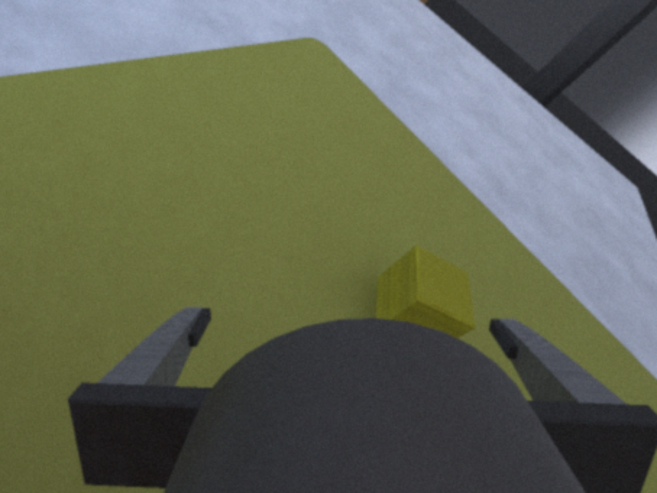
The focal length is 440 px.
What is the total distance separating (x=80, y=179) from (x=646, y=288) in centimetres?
58.7

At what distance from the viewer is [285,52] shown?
379 mm

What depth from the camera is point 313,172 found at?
11.98 inches

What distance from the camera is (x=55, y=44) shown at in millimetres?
246

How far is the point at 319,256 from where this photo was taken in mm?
261

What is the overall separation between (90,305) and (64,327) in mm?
13

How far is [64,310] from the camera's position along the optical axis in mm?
169

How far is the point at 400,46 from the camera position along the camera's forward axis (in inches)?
21.35

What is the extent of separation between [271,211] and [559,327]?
0.852ft

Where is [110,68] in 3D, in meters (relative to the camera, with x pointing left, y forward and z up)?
(0.128, 0.257, 0.105)

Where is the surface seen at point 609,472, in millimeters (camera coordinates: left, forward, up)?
(-55, 86, -44)

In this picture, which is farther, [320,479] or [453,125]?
[453,125]

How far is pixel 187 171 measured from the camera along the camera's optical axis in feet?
0.80

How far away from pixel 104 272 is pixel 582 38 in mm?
2610

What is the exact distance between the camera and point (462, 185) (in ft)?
1.36

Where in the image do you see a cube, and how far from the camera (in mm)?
[426,294], 230 mm

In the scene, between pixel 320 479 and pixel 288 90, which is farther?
pixel 288 90

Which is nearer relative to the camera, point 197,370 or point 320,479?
point 320,479
